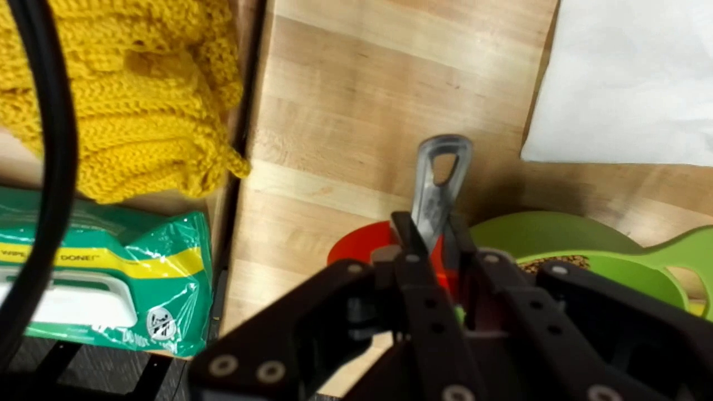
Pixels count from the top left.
1. The spot at pixel column 23, row 153 — depth? Give it in mm.
316
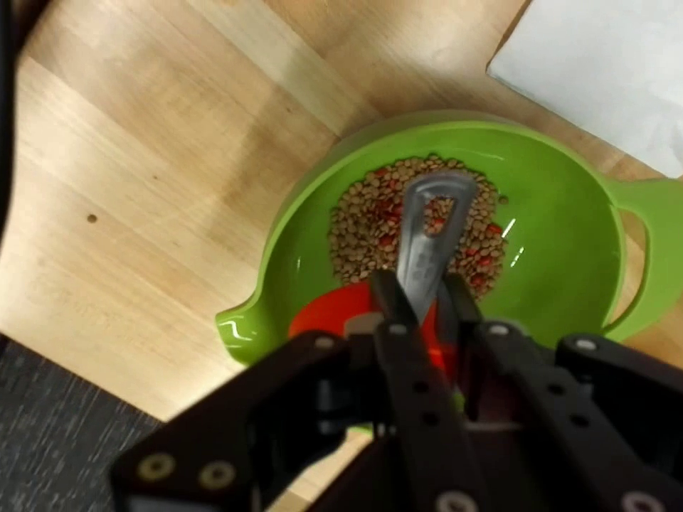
2. The bowl @ column 555, row 262 — depth? Give it in mm.
312
